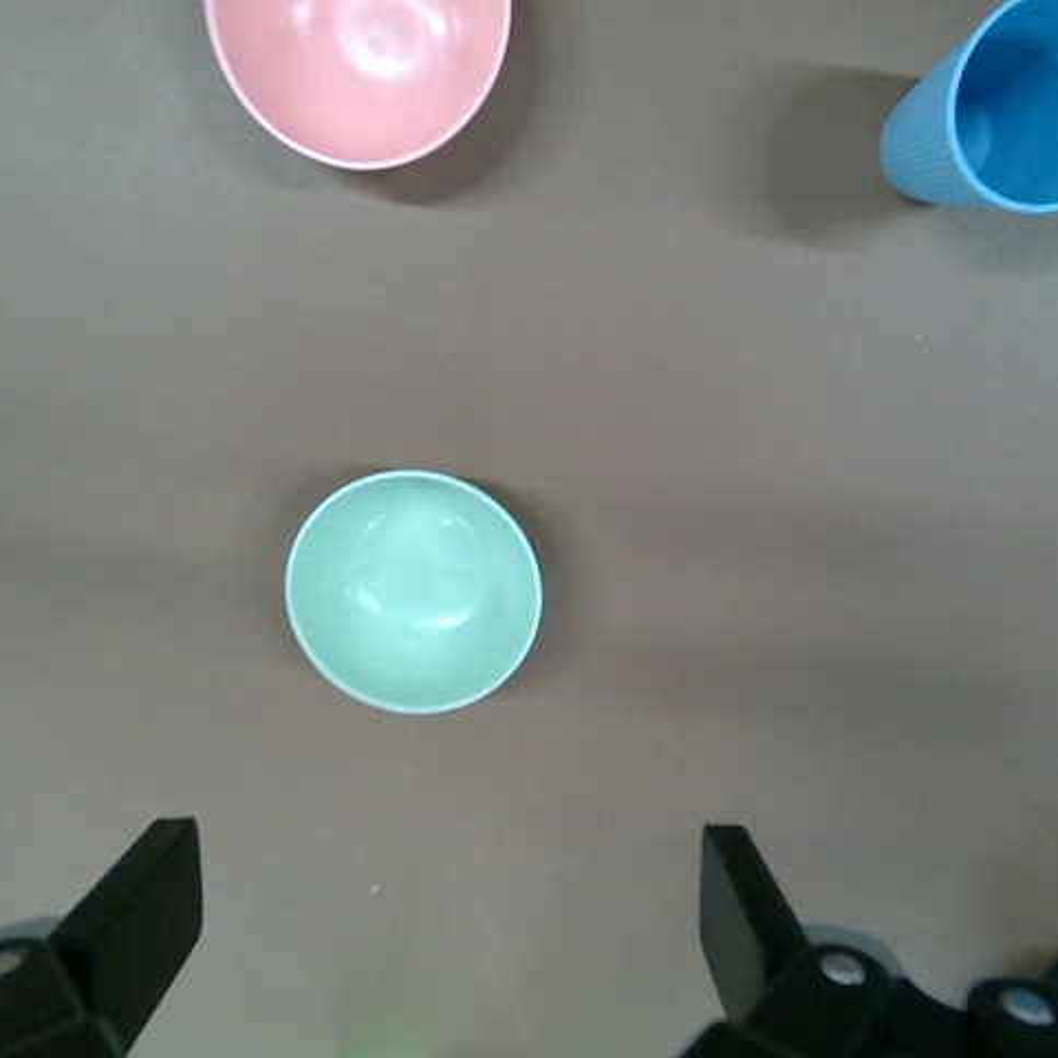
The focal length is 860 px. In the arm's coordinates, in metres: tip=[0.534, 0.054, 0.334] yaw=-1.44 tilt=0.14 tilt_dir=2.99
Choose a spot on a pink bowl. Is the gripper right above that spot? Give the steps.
Pink bowl: pixel (364, 82)
Spot straight below the gripper: (512, 489)
Error right in the image: about -0.070 m
Error up in the image: about 0.210 m
Image right, in the arm's axes = (cos(yaw), sin(yaw)) = (cos(-1.44), sin(-1.44)) = (0.130, -0.991)
Image up, in the arm's axes = (-sin(yaw), cos(yaw)) = (0.991, 0.130)
Move = error right * image right + error up * image up = -0.070 * (0.130, -0.991) + 0.210 * (0.991, 0.130) = (0.199, 0.097) m
New position = tip + move = (0.534, 0.054) + (0.199, 0.097) = (0.733, 0.151) m
Length of the move = sqrt(0.199^2 + 0.097^2) = 0.221 m
Lined up (within 0.02 m)? 0.221 >= 0.02, so no
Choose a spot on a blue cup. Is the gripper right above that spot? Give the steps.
Blue cup: pixel (1041, 111)
Spot straight below the gripper: (512, 489)
Error right in the image: about 0.246 m
Error up in the image: about 0.185 m
Image right, in the arm's axes = (cos(yaw), sin(yaw)) = (cos(-1.44), sin(-1.44)) = (0.130, -0.991)
Image up, in the arm's axes = (-sin(yaw), cos(yaw)) = (0.991, 0.130)
Move = error right * image right + error up * image up = 0.246 * (0.130, -0.991) + 0.185 * (0.991, 0.130) = (0.215, -0.220) m
New position = tip + move = (0.534, 0.054) + (0.215, -0.220) = (0.749, -0.166) m
Length of the move = sqrt(0.215^2 + (-0.220)^2) = 0.308 m
Lined up (within 0.02 m)? 0.308 >= 0.02, so no
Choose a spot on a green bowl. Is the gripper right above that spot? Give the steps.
Green bowl: pixel (413, 589)
Spot straight below the gripper: (512, 489)
Error right in the image: about -0.059 m
Error up in the image: about -0.060 m
Image right, in the arm's axes = (cos(yaw), sin(yaw)) = (cos(-1.44), sin(-1.44)) = (0.130, -0.991)
Image up, in the arm's axes = (-sin(yaw), cos(yaw)) = (0.991, 0.130)
Move = error right * image right + error up * image up = -0.059 * (0.130, -0.991) + (-0.060) * (0.991, 0.130) = (-0.067, 0.051) m
New position = tip + move = (0.534, 0.054) + (-0.067, 0.051) = (0.467, 0.105) m
Length of the move = sqrt((-0.067)^2 + 0.051^2) = 0.084 m
Lined up (within 0.02 m)? 0.084 >= 0.02, so no
